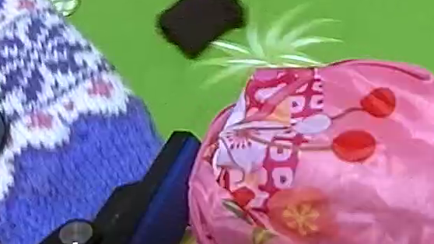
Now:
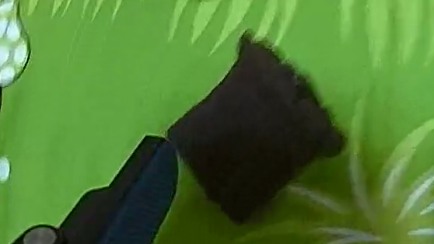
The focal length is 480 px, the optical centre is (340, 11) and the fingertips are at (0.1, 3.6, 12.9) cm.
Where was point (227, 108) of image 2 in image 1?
[188, 4]
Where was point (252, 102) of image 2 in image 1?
out of view
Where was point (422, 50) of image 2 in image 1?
out of view
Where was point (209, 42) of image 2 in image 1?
out of view
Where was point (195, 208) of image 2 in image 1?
[166, 55]
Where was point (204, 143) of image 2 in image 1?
[174, 25]
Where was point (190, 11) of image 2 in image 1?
out of view
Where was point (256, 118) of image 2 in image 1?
out of view
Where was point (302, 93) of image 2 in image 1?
out of view
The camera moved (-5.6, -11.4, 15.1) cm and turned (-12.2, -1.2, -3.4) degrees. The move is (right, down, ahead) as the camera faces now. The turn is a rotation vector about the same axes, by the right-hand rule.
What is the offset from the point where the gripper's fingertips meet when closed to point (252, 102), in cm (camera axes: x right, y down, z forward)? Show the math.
Same point in image 1: out of view, so can't triangulate
Estimated depth ≈ 15.4 cm
Right of the camera = (x − centre x) × depth ÷ focal length = (252 − 340) × 15.4 ÷ 480 = -2.8 cm
Down from the camera = (y − centre y) × depth ÷ focal length = (102 − 11) × 15.4 ÷ 480 = 2.9 cm
Offset = (right, down, depth) − fingertips = (-2.8, 2.9, 15.4) − (0.1, 3.6, 12.9) = (-2.9, -0.7, 2.5) cm
Between the fingers? no
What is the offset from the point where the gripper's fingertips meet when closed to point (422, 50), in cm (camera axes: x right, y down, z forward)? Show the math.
Same point in image 1: out of view, so can't triangulate
Estimated depth ≈ 18.9 cm
Right of the camera = (x − centre x) × depth ÷ focal length = (422 − 340) × 18.9 ÷ 480 = 3.2 cm
Down from the camera = (y − centre y) × depth ÷ focal length = (50 − 11) × 18.9 ÷ 480 = 1.5 cm
Offset = (right, down, depth) − fingertips = (3.2, 1.5, 18.9) − (0.1, 3.6, 12.9) = (3.1, -2.1, 6.0) cm
Between the fingers? no
